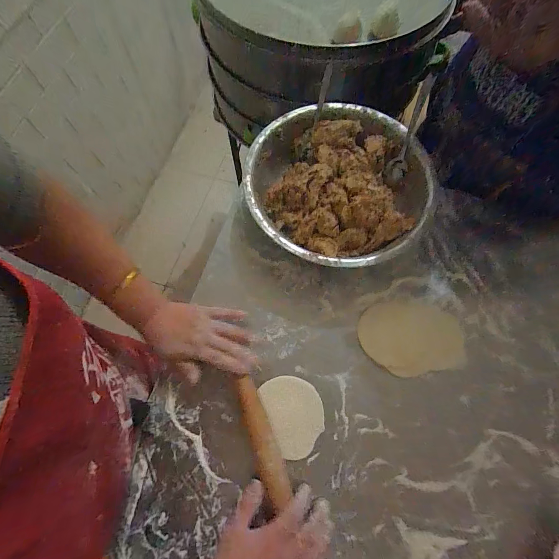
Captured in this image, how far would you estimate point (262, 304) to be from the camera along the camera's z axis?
1.604ft

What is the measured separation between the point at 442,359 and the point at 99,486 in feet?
1.467

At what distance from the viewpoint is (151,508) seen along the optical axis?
15.40 inches

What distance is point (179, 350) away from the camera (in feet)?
1.343

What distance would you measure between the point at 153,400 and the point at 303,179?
400 millimetres

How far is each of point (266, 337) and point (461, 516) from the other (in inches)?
13.51

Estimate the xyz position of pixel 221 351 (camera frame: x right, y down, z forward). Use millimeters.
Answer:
(-78, 98, 414)

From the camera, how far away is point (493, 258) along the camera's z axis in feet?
1.692

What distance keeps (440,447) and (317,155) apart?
47.7cm

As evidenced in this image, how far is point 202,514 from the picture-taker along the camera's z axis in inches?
15.29

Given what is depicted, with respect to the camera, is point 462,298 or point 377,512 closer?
point 377,512

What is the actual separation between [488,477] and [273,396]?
0.309 meters

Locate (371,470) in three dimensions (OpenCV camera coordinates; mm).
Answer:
(124, 258, 413)

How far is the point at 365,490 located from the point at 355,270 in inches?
12.04

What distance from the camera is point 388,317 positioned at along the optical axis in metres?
0.480

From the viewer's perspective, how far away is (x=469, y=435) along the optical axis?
1.412 feet

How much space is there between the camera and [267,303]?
490 mm

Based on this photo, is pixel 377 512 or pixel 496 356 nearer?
pixel 377 512

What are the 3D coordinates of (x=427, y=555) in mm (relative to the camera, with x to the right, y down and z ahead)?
(184, 345, 381)

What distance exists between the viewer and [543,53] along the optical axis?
41.3 centimetres
